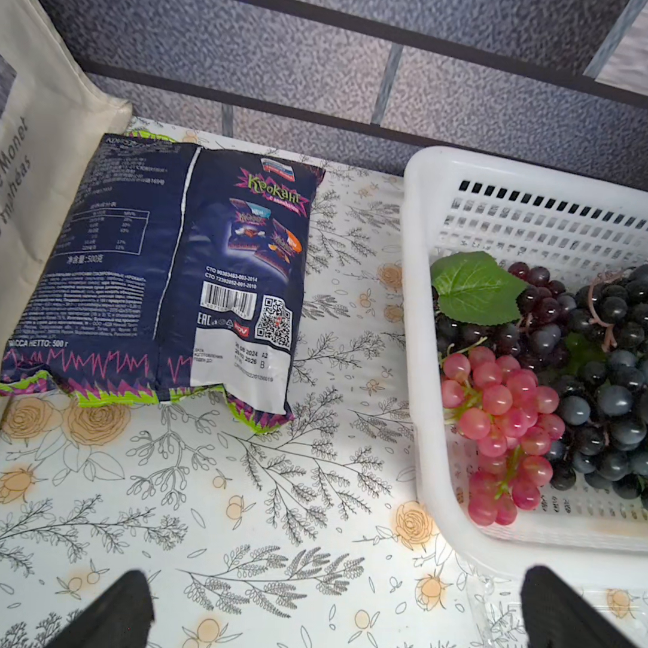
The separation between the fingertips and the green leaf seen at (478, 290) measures 25.2 centimetres.
